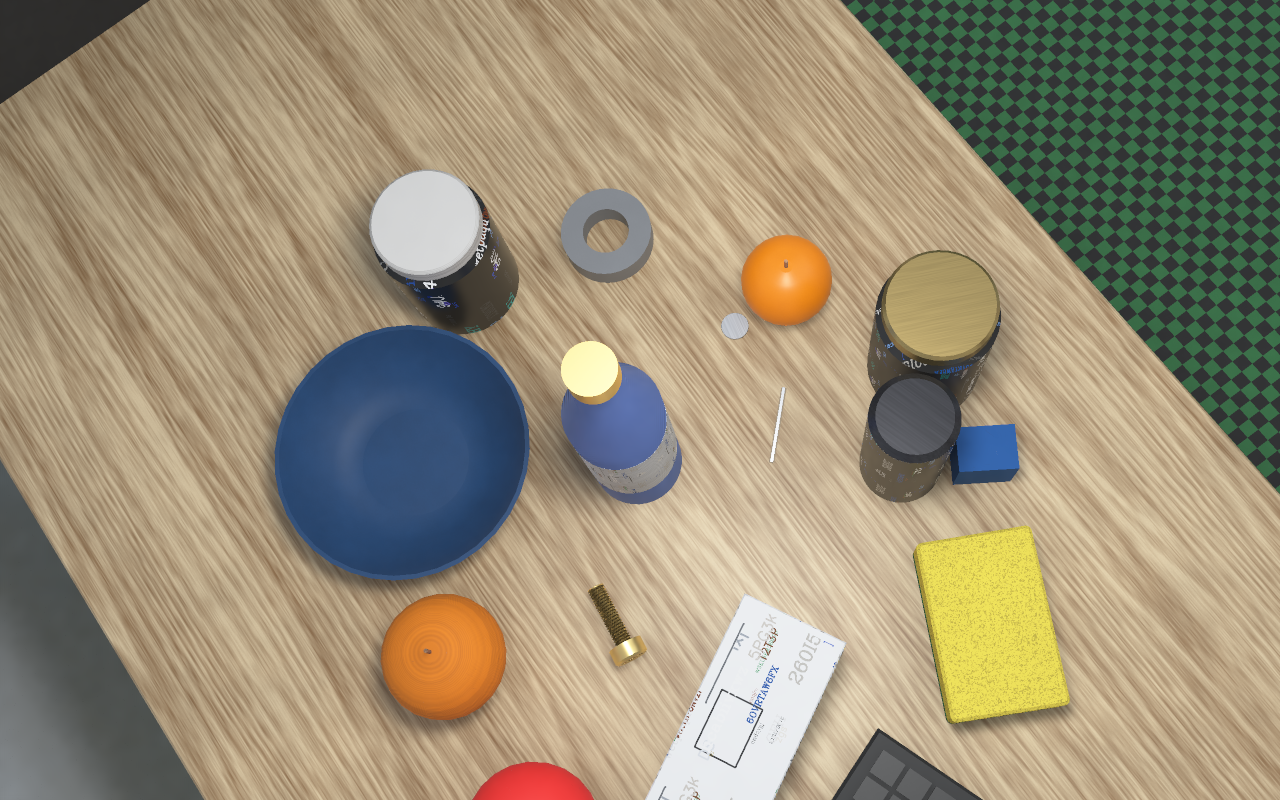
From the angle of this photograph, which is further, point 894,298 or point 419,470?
point 419,470

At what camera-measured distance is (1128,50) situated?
1.665m

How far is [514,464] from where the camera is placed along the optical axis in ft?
3.133

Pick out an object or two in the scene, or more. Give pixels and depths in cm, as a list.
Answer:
- block (985, 455): 90.8 cm

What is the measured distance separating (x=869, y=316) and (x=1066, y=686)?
10.75 inches

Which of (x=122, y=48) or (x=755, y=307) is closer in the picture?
(x=755, y=307)

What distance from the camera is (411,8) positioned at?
3.538 ft

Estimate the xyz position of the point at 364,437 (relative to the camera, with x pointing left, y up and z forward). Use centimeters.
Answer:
(18.9, -2.6, 99.5)

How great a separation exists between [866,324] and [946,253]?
0.142m

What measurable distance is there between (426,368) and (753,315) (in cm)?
22.7

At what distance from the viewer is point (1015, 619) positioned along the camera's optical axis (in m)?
0.890

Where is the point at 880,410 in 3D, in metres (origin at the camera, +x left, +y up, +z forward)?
(-0.138, -0.006, 0.829)

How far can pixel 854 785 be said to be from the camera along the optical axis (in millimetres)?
895

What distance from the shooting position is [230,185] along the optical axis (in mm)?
1058

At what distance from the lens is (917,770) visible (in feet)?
2.930

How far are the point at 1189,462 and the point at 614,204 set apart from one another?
417 millimetres

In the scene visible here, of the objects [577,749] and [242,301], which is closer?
[577,749]

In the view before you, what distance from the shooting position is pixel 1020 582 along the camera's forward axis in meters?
0.895
